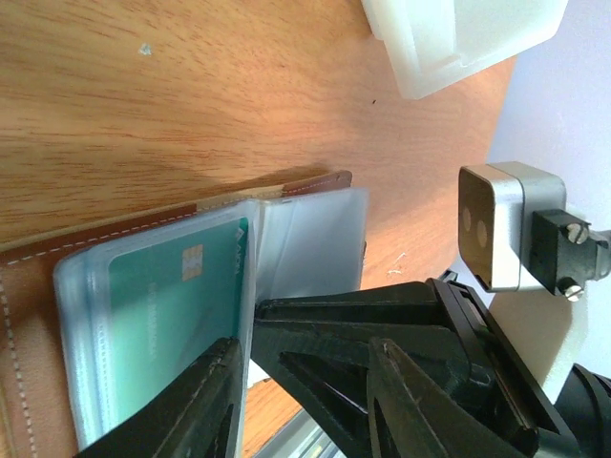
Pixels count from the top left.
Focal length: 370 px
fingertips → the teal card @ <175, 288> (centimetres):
4.7
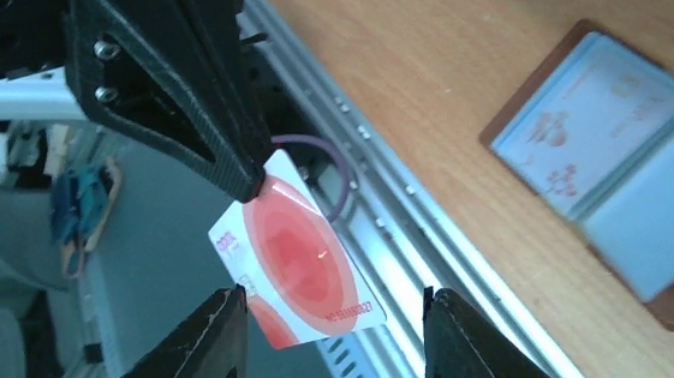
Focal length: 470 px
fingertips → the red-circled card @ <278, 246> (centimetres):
5.7
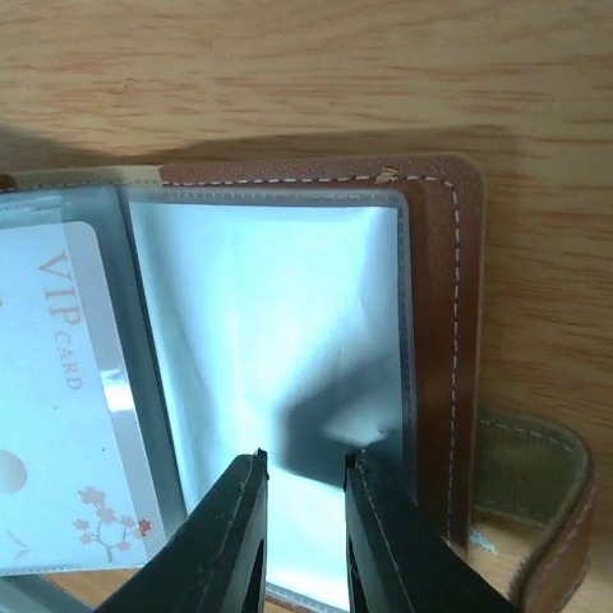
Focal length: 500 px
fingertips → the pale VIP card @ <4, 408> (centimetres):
7.3
